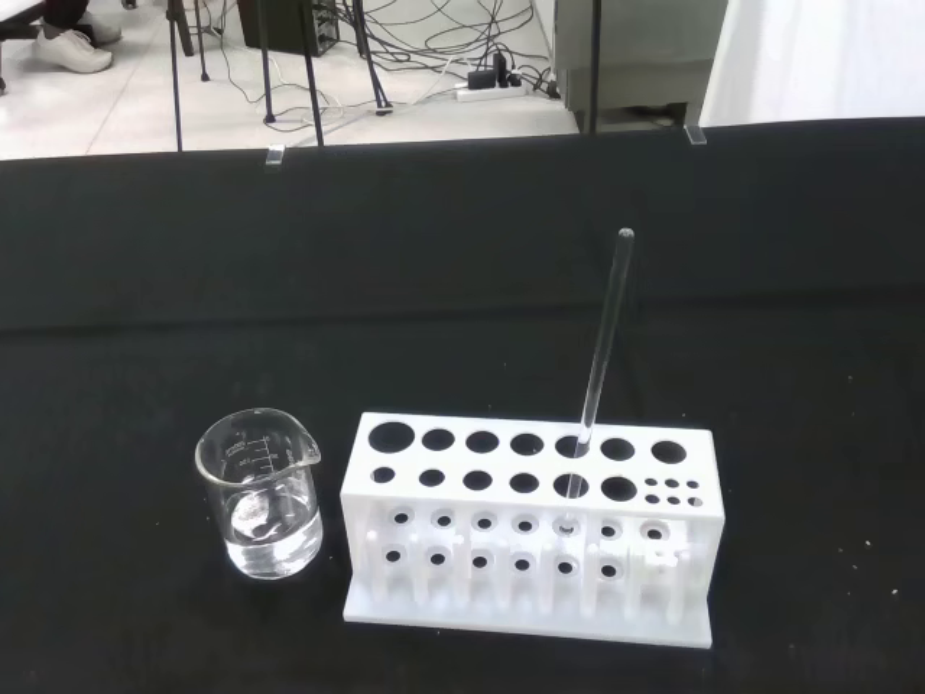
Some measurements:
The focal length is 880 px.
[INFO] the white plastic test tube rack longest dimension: 226mm.
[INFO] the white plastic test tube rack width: 131mm.
